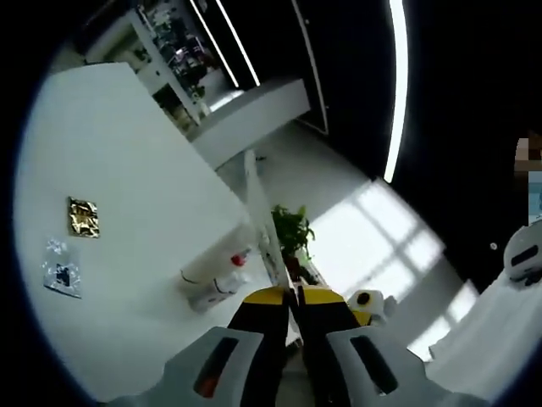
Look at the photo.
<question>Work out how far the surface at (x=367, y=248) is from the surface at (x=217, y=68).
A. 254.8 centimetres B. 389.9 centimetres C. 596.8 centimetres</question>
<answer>C</answer>
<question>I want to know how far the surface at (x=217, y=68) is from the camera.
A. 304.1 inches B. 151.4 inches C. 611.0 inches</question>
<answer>B</answer>
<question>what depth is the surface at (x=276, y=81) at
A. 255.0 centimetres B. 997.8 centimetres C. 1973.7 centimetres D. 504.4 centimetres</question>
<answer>A</answer>
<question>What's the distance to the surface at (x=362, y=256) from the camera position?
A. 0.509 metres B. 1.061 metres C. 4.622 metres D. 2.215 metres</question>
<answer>D</answer>
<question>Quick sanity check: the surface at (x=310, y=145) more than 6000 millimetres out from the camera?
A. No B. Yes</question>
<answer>A</answer>
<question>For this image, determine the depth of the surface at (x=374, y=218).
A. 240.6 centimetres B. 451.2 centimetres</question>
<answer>A</answer>
